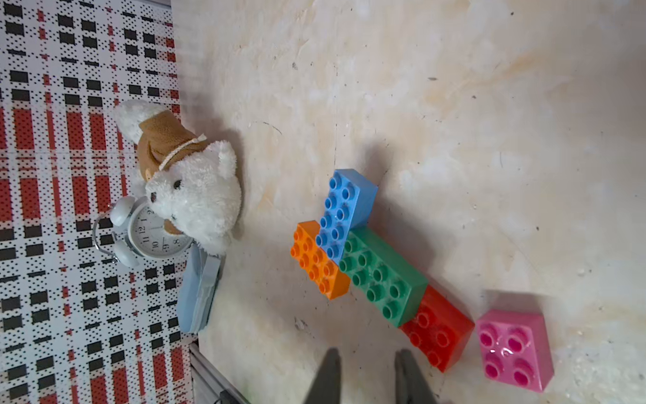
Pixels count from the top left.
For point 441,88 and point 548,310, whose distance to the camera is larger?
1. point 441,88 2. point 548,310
1
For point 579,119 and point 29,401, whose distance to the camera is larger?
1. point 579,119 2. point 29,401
2
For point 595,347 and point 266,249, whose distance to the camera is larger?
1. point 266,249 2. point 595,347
1
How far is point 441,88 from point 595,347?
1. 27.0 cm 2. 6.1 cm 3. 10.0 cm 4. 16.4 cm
4
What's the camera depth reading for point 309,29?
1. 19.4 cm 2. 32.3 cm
2
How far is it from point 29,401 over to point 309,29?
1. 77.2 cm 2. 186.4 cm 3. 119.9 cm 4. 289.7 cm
1
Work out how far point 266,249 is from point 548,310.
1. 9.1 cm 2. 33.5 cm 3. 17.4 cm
2
